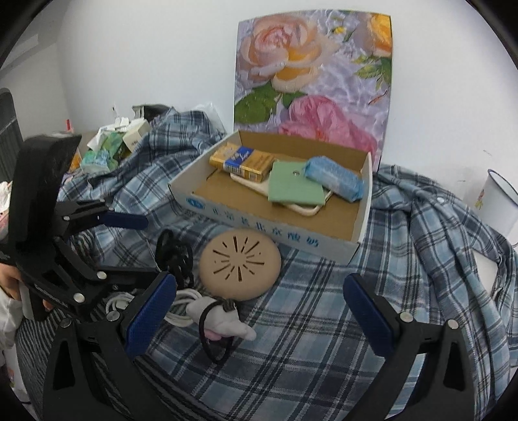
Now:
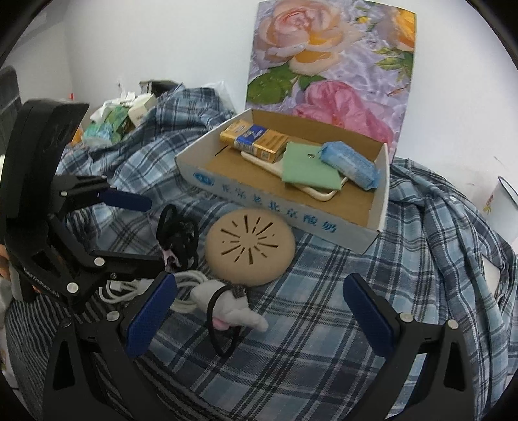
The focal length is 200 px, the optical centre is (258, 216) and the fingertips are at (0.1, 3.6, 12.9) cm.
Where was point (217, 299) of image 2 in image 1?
[209, 312]
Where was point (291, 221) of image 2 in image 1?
[277, 239]
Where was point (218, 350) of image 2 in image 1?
[212, 358]
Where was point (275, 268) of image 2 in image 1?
[263, 283]
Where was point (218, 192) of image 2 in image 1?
[209, 214]
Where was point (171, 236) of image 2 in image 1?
[168, 260]
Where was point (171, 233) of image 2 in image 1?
[168, 257]
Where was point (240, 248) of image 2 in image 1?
[230, 267]
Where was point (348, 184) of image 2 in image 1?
[333, 197]
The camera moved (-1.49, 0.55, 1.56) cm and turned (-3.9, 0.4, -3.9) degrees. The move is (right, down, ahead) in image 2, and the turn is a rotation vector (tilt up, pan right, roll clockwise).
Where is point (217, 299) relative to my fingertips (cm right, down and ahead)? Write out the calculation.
In image 1: (209, 312)
Lens distortion: too large to triangulate
Depth ≈ 11.4 cm
Right of the camera ≈ -2.5 cm
Down from the camera ≈ 5.1 cm
From the fingertips = (right, down, depth) - fingertips = (-2.5, 5.1, 11.4) - (0.1, 3.6, 12.9) = (-2.6, 1.5, -1.5) cm
Between the fingers? maybe
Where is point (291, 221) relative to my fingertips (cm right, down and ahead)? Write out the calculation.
In image 1: (277, 239)
Lens distortion: small
With the camera's turn undone = (277, 239) rotated by (3.9, -0.4, 3.9) degrees = (274, 226)
Parallax in x = 274 - 291 = -17 px
Pixels from centre = 274 - 258 = 16 px
Depth = (focal length * move right - pixels from centre * move ahead) / parallax = (200 * (-1.49) - 16 * 1.56) / (-17) = (-298 - 24.96) / (-17) = -322.96 / (-17) = 19.0 cm
Right of the camera = (x - centre x) * depth / focal length = (291 - 258) * 19.0 / 200 = 3.1 cm
Down from the camera = (y - centre y) * depth / focal length = (221 - 216) * 19.0 / 200 = 0.5 cm
From the fingertips = (right, down, depth) - fingertips = (3.1, 0.5, 19.0) - (0.1, 3.6, 12.9) = (3.0, -3.1, 6.1) cm
Between the fingers? no
